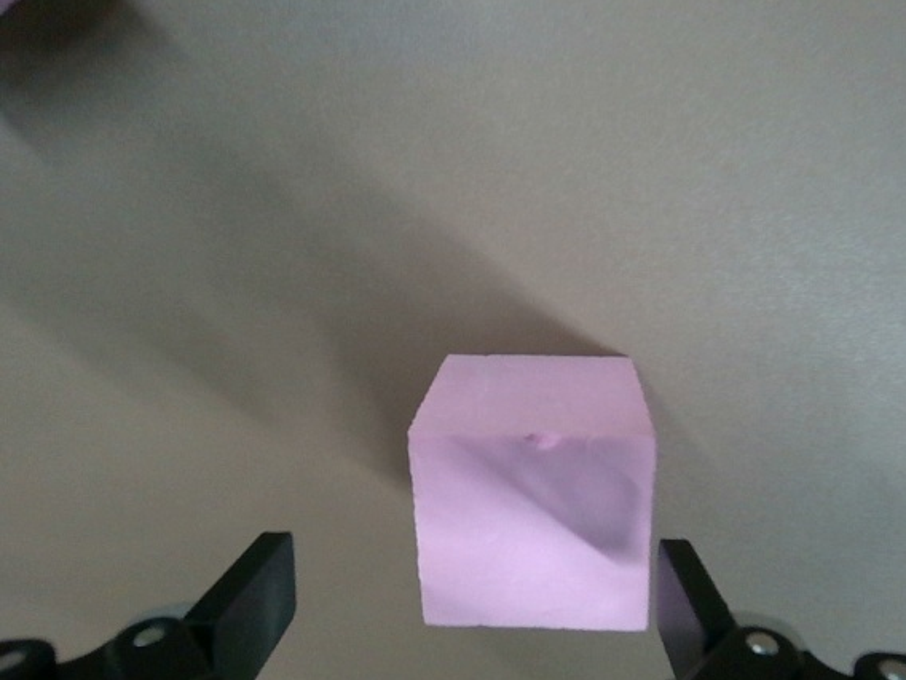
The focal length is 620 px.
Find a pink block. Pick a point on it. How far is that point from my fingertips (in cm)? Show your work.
Where the fingertips would meet: pixel (476, 569), depth ≈ 16.4 cm
Pink block: pixel (533, 447), depth ≈ 14.5 cm
Ahead = object depth − fingertip depth = 14.5 − 16.4 = -1.9 cm
Right of the fingertips ≈ 1.5 cm
Down from the fingertips ≈ -3.6 cm
Straight-line distance = √(ahead² + right² + down²) = √((-1.9)² + 1.5² + (-3.6)²) = 4.3 cm
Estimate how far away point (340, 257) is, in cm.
20.1
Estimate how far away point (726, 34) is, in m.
0.176
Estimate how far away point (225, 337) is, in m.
0.212
